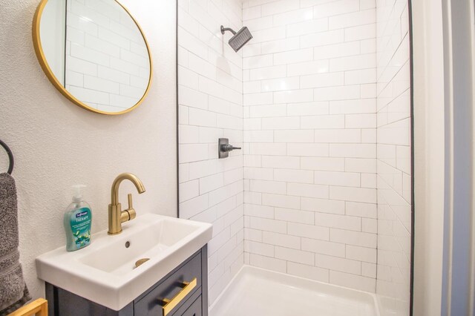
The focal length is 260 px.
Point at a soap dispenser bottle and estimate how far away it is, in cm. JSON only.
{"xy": [78, 221], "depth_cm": 68.7}
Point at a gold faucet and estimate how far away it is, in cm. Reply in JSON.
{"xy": [116, 205], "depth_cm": 78.4}
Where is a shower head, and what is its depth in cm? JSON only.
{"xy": [238, 37], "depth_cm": 146.3}
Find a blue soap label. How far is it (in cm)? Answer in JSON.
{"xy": [81, 227], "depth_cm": 69.1}
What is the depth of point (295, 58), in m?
1.60
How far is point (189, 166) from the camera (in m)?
1.19
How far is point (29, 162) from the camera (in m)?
0.64
